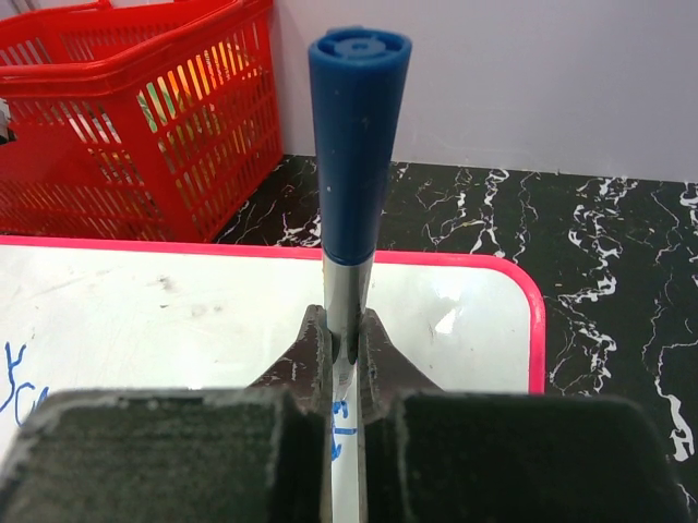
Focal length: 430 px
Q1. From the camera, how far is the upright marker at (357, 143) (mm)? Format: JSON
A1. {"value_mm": 59}

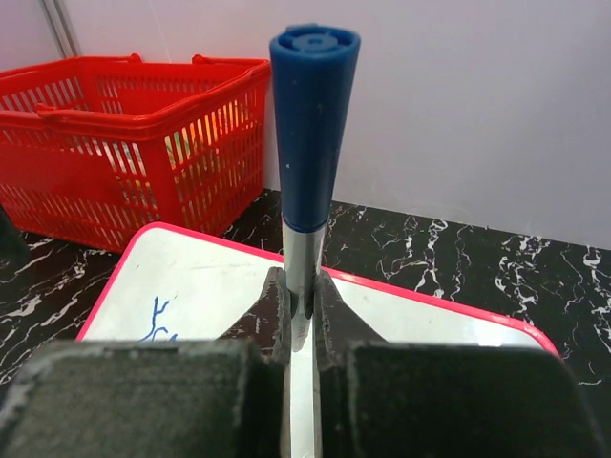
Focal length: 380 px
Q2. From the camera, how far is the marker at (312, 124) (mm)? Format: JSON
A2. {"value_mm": 58}

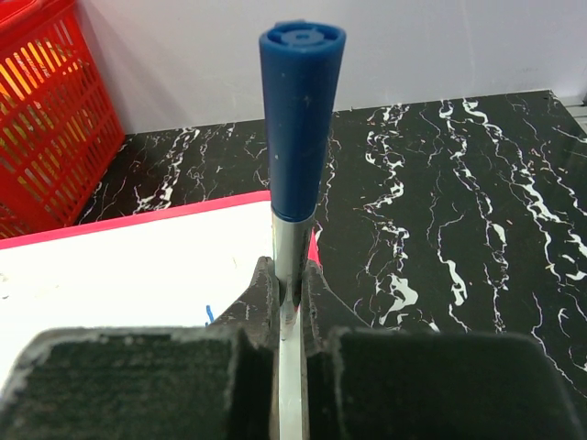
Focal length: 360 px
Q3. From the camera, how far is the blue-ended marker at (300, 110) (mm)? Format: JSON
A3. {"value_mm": 58}

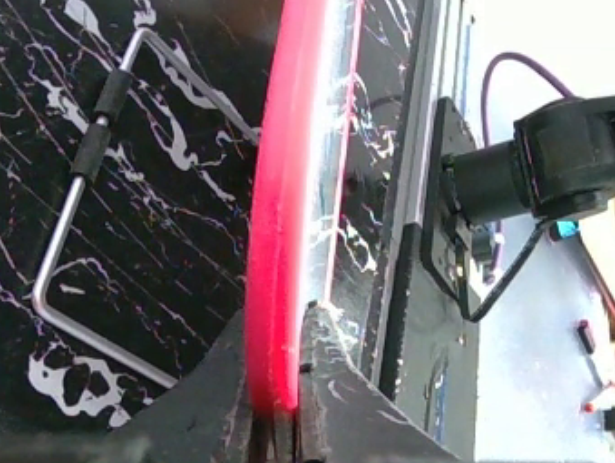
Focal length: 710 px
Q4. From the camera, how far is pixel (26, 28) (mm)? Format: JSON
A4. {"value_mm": 278}

